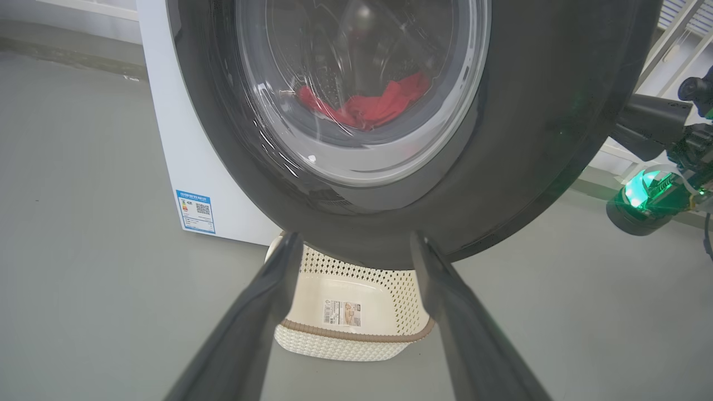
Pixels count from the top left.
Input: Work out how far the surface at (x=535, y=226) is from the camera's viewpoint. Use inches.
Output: 36.1 in
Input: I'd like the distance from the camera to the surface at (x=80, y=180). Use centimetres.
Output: 64.5 cm
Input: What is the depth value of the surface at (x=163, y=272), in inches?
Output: 20.7 in
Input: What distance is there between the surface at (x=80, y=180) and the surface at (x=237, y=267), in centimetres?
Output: 48.0 cm
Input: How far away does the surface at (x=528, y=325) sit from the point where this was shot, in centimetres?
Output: 61.6 cm
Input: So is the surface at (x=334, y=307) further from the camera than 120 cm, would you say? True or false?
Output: false
